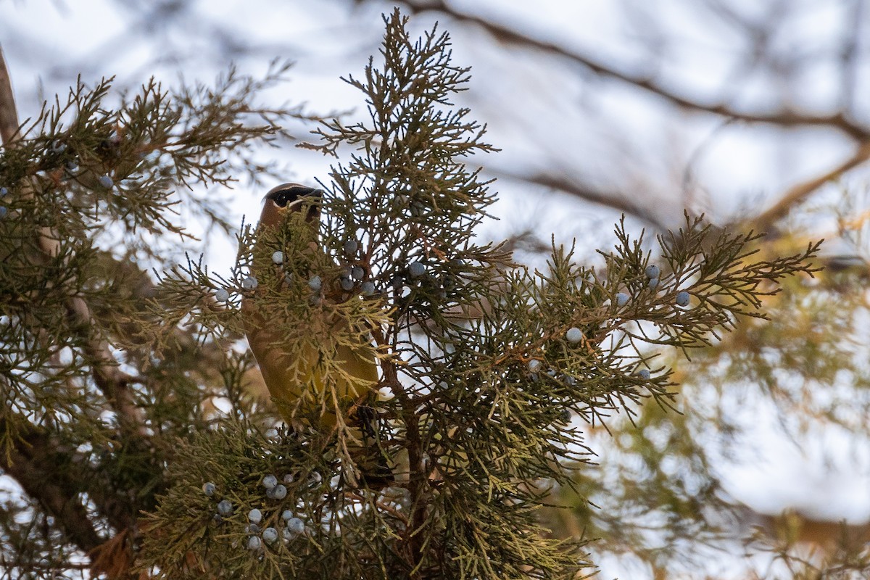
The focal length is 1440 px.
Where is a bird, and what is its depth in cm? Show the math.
Position in the image: (317, 353)
Endpoints: (268, 194), (367, 481)
Apparent span = √((367 − 268)² + (481 − 194)²) = 304 px
True span ≈ 14.5 cm
Distance = focal length × true span / apparent span = 1440 × 14.5 / 304 = 68.7 cm
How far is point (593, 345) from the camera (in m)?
0.668
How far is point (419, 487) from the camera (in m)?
0.687
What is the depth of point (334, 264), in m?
0.674
